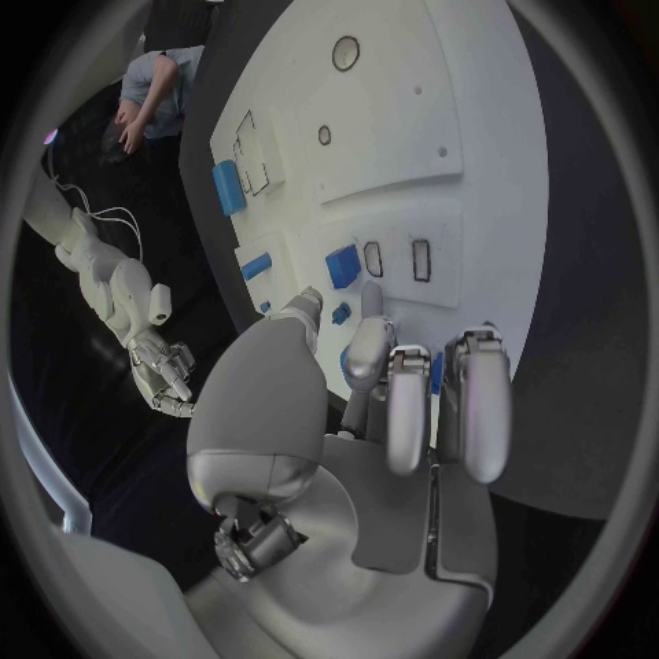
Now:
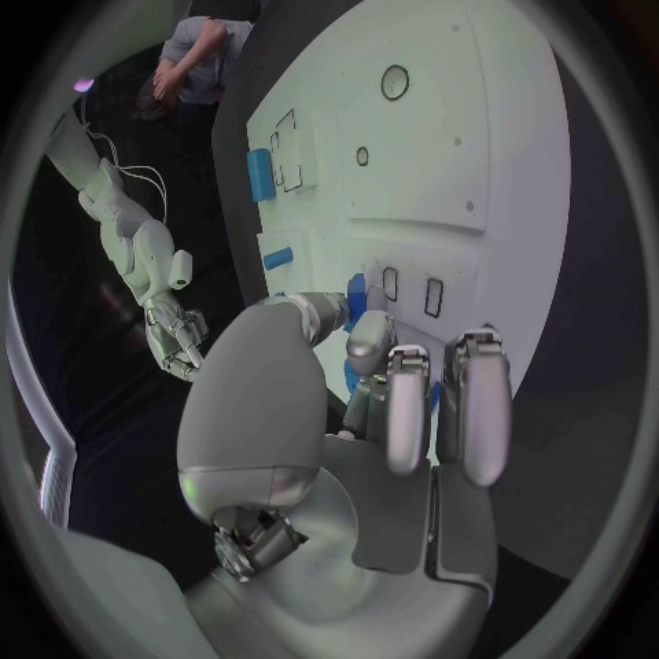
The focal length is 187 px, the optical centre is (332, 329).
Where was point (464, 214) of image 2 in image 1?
[439, 162]
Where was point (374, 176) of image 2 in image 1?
[339, 151]
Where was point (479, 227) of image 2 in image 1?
[457, 170]
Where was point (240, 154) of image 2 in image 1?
[207, 173]
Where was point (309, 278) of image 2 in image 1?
[291, 278]
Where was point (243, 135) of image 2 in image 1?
[208, 153]
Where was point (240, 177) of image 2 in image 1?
[211, 197]
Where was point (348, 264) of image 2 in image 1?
[327, 252]
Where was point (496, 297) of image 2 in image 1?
[487, 241]
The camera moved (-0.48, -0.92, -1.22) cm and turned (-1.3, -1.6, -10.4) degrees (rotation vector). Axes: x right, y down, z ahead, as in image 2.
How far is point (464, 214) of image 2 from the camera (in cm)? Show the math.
In image 1: (439, 162)
Lens distortion: too large to triangulate
Estimated depth ≈ 8.6 cm
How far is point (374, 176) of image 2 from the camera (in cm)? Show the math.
In image 1: (339, 151)
Lens distortion: too large to triangulate
Estimated depth ≈ 11.8 cm
